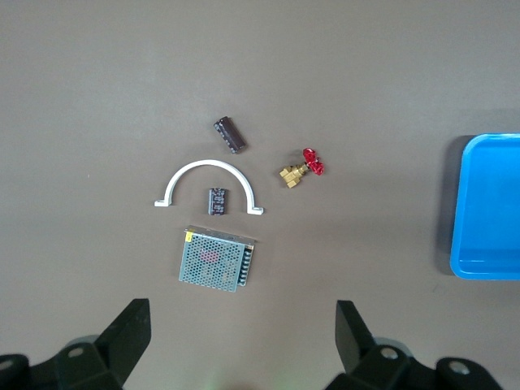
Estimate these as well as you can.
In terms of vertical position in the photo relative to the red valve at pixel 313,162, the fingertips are further down.
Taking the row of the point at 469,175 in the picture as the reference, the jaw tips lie below it.
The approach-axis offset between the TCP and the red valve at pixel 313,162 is 14.8 in.
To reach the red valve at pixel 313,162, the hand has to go right.
